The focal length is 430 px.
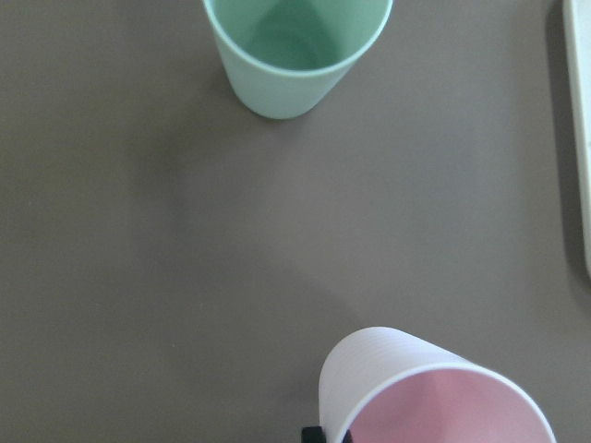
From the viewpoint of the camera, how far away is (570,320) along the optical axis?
262 mm

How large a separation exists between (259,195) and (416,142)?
0.324 ft

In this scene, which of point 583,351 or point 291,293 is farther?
point 583,351

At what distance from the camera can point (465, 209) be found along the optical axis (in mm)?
258

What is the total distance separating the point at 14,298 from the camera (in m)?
0.221

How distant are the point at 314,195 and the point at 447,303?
101mm

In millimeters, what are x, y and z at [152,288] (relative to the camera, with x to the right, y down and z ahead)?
(-77, 35, 230)

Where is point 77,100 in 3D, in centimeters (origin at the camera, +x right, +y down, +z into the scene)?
(-11.8, -6.7, 23.2)

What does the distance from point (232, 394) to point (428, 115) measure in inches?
7.75

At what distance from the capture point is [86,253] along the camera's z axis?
227 mm

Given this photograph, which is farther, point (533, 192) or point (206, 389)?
point (533, 192)

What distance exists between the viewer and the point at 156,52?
0.786 feet

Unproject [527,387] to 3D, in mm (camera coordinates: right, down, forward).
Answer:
(138, 98, 256)

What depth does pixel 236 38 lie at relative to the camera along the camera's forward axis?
238 millimetres

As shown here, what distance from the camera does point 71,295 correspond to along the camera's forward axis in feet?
0.737

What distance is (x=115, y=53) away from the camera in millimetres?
237

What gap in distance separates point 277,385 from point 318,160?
12.8 cm

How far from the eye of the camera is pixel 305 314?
0.241 metres

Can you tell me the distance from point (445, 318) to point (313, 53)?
0.173 m

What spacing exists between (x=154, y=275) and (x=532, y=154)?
237 mm

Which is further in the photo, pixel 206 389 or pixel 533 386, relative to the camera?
pixel 533 386
